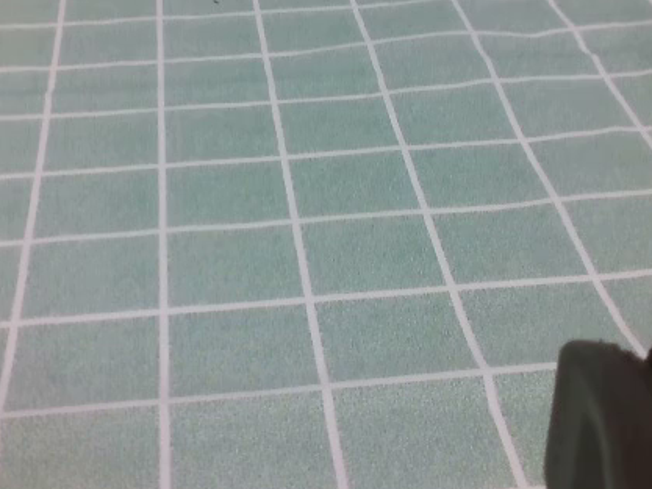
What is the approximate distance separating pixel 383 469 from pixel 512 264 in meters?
0.099

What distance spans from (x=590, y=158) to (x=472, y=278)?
88 millimetres

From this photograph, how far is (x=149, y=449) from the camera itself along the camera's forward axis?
28.1 cm

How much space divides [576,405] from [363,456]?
0.184 metres

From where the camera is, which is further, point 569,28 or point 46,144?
point 569,28

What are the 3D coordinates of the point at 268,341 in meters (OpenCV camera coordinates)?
(-0.019, 0.032, 0.313)

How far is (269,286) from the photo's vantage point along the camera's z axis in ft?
1.087

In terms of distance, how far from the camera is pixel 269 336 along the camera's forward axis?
31.4cm

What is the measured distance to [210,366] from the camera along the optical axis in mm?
304

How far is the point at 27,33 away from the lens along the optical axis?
0.458 meters

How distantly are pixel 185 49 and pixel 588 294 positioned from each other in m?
0.225

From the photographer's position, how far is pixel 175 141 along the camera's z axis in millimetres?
392

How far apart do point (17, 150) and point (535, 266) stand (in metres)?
0.212

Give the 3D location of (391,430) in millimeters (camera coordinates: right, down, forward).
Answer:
(20, 56, 289)

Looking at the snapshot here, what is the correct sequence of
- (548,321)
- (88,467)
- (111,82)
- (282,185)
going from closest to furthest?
1. (88,467)
2. (548,321)
3. (282,185)
4. (111,82)

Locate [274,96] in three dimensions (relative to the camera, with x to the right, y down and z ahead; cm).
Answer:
(-2.3, -6.7, 41.9)

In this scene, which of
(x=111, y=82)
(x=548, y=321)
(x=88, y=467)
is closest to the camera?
(x=88, y=467)

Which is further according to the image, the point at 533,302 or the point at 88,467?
the point at 533,302

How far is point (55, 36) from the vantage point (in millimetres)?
455

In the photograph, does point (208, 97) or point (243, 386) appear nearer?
point (243, 386)

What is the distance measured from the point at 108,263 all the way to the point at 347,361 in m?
0.096

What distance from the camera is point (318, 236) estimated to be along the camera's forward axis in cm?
35.1

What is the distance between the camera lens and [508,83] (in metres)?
0.428
